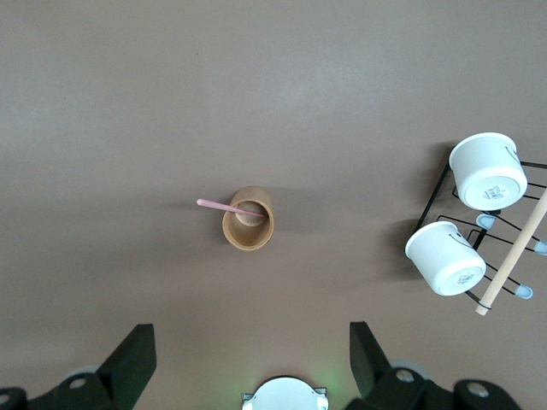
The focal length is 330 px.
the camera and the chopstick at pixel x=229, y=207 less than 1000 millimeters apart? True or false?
True.
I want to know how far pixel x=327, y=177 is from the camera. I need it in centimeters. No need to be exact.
62 centimeters.
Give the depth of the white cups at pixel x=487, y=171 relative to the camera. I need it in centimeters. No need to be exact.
47 centimeters.
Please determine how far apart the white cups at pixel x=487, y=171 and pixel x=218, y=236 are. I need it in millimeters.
460 millimeters.
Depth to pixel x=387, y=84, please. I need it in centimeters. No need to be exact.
58 centimeters.
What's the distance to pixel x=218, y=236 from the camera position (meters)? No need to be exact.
0.64 meters.
